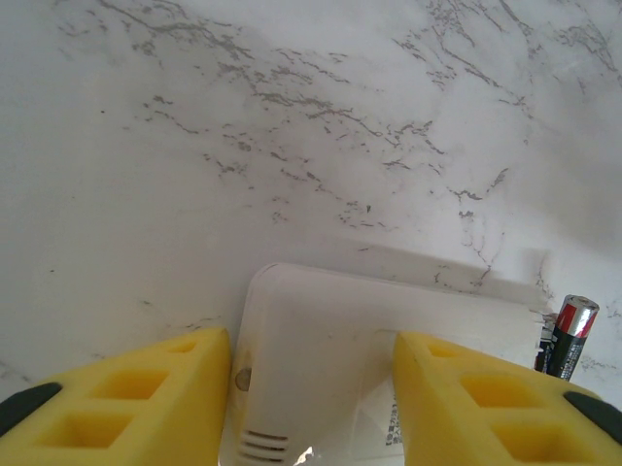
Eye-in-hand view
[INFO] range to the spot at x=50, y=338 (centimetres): 7.8
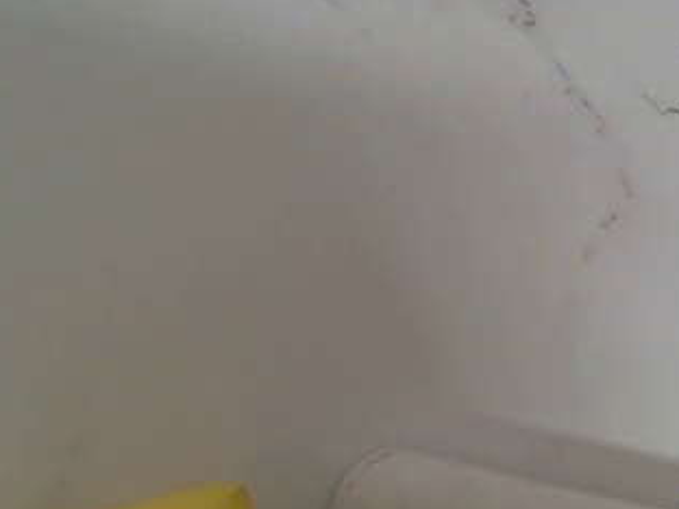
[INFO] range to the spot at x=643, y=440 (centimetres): 12.2
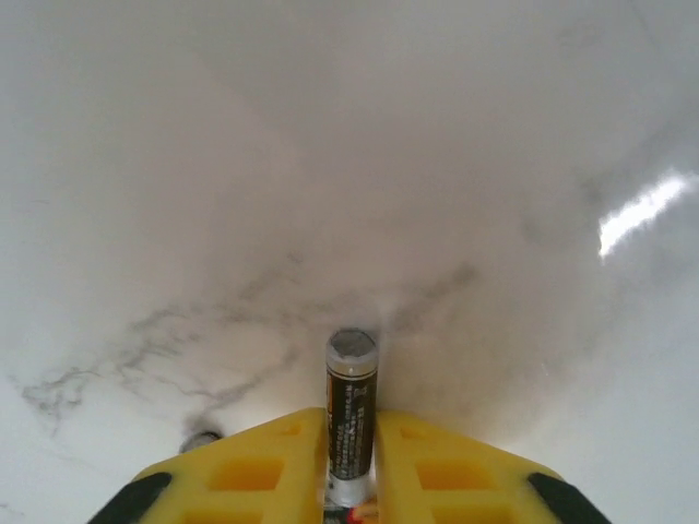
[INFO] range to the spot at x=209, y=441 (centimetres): 10.5
